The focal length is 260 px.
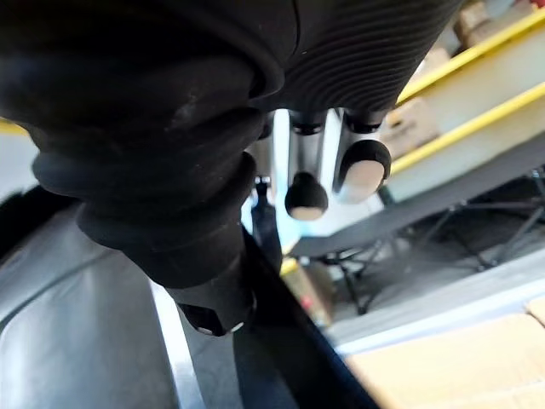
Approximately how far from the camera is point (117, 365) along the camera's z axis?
16.6 cm

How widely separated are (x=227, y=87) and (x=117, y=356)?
190 mm

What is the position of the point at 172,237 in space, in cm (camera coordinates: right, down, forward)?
(-2.5, 0.6, 6.8)

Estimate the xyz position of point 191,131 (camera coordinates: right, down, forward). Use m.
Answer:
(-0.016, -0.017, 0.054)

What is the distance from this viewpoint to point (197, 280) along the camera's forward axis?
83mm

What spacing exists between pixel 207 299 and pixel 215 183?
0.146 feet

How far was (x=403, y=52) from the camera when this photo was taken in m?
0.071

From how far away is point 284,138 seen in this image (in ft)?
0.380

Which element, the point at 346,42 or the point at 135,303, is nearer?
the point at 346,42

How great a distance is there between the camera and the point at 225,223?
2.93 inches

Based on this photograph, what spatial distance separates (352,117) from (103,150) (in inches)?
3.57

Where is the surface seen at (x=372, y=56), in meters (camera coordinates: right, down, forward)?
(0.029, -0.043, 0.071)

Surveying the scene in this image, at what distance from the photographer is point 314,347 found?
0.091m

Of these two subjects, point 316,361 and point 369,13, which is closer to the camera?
point 369,13

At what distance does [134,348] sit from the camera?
16.5cm

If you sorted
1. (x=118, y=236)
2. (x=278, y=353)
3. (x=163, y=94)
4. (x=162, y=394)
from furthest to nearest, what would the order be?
1. (x=162, y=394)
2. (x=278, y=353)
3. (x=118, y=236)
4. (x=163, y=94)

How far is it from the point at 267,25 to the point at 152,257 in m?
0.065

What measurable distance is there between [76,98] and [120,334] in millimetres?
181

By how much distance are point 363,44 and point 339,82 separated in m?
0.015

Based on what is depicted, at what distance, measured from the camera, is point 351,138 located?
0.375 ft

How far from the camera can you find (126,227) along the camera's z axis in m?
0.066

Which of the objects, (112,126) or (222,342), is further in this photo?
(222,342)

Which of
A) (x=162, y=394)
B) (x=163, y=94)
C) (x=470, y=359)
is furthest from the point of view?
(x=470, y=359)
